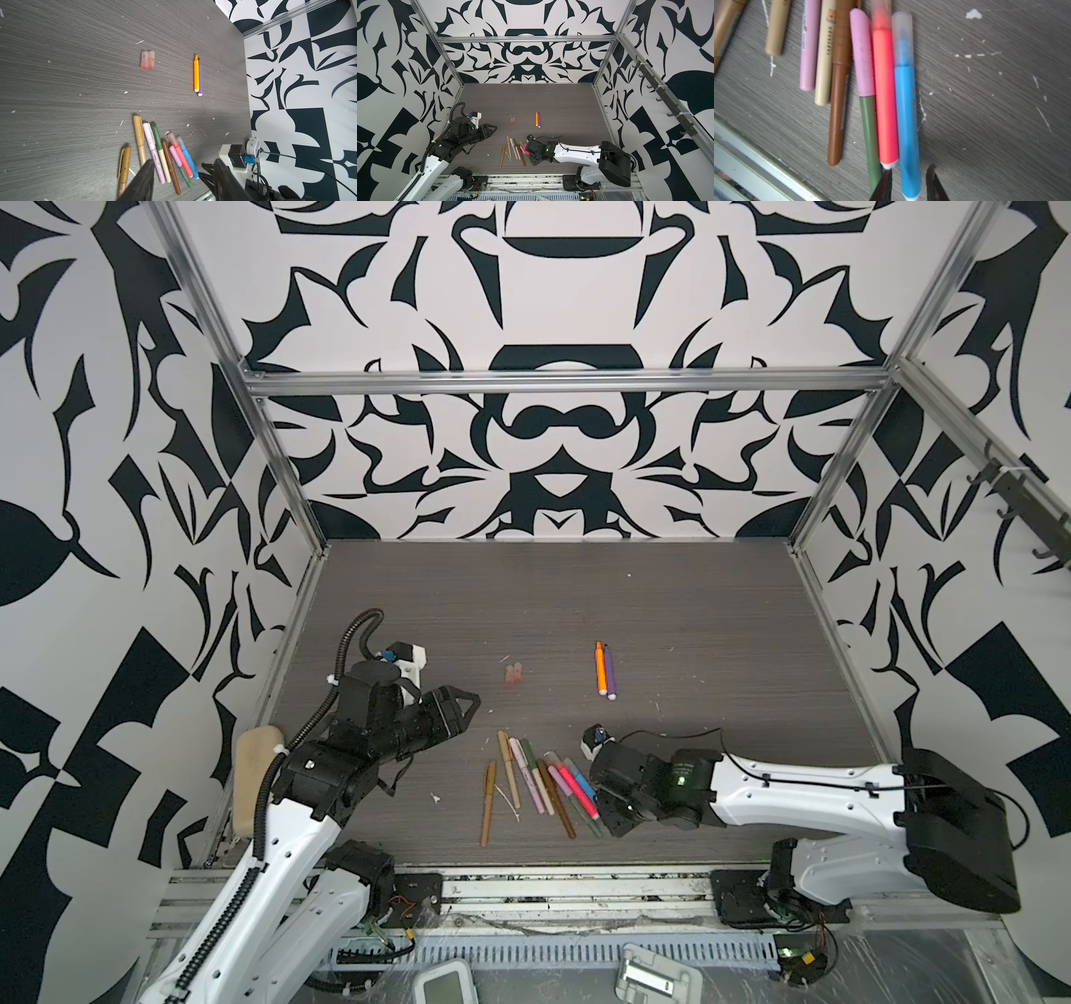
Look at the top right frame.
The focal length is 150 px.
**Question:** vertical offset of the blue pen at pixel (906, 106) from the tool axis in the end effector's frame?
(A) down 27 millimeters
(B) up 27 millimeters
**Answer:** B

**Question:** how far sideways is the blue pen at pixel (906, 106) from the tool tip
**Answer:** Left 2 millimeters

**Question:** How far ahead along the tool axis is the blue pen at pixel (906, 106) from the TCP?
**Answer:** 33 millimeters

